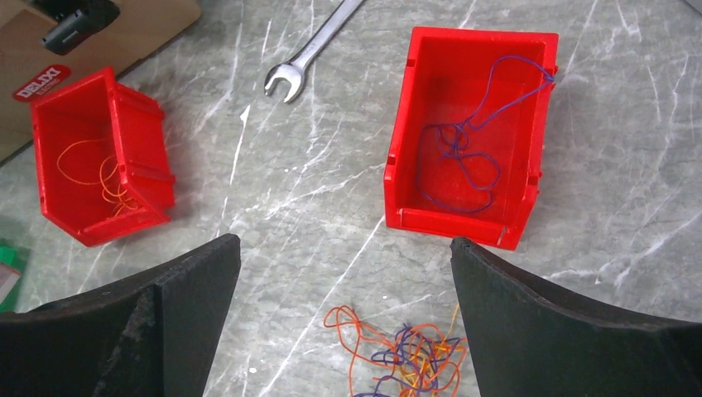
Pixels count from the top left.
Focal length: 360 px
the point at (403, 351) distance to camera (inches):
14.2
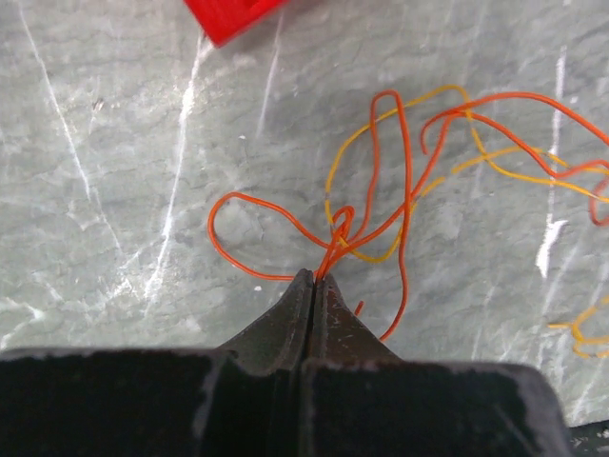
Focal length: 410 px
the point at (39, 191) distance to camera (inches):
6.8
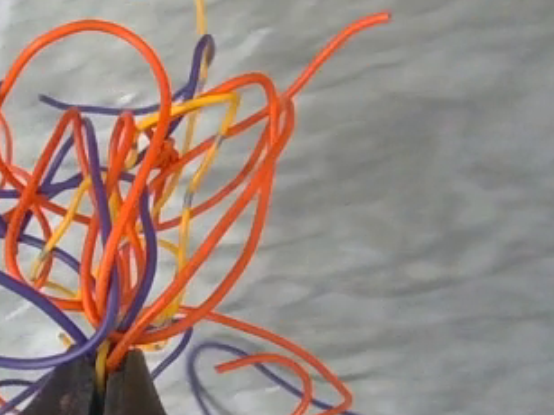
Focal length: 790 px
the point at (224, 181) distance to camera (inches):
9.3
